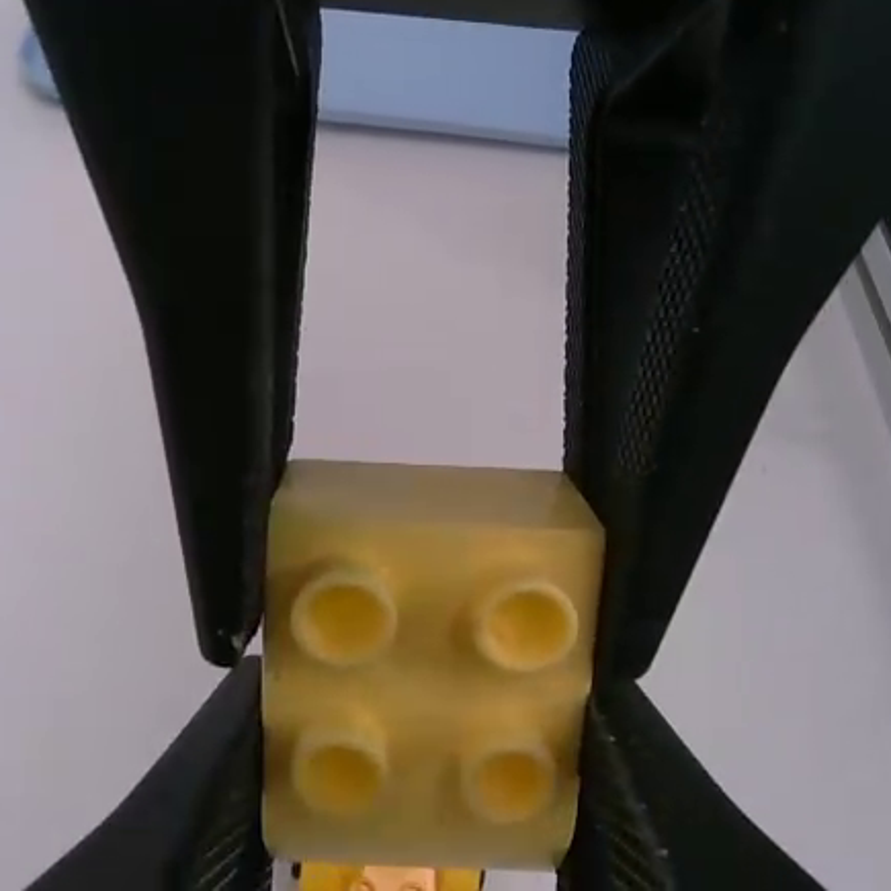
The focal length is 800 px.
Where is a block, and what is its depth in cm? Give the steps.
Pixel: (427, 615)
Opposite edges: (263, 672), (588, 688)
Size in the image = √((588 − 263)² + (688 − 672)²) = 325 px
True size ≈ 3.2 cm
Distance = focal length × true size ÷ size in the image = 800 × 3.2 ÷ 325 = 7.9 cm
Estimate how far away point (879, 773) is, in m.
0.31
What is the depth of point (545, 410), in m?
0.38
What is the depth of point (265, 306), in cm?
6.1
